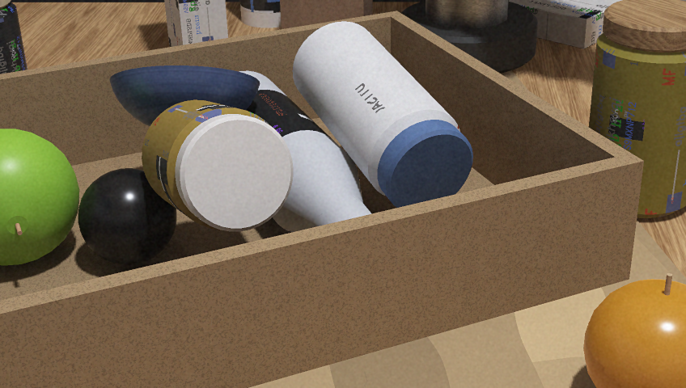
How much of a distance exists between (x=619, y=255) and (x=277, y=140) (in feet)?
0.675

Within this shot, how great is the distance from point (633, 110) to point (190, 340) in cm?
30.1

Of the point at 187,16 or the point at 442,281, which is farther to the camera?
the point at 187,16

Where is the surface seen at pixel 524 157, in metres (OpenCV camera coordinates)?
(0.114, -0.023, 0.638)

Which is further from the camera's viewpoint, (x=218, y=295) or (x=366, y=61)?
(x=366, y=61)

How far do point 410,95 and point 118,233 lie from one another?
0.183 metres

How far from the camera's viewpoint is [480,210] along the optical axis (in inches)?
20.22

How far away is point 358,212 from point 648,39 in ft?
0.647

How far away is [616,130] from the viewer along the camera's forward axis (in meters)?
0.618

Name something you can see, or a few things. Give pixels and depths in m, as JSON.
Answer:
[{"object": "bowl", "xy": [179, 87], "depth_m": 0.599}]

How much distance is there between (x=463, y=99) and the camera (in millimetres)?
697

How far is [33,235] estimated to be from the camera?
57.3 cm

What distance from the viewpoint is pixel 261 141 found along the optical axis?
506 millimetres

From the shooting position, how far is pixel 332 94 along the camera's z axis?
612 millimetres

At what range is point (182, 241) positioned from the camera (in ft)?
2.051

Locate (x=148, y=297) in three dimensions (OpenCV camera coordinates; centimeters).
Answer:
(-8.7, 4.6, 45.6)

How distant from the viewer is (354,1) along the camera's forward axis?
0.881 metres

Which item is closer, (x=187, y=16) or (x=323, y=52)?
(x=323, y=52)
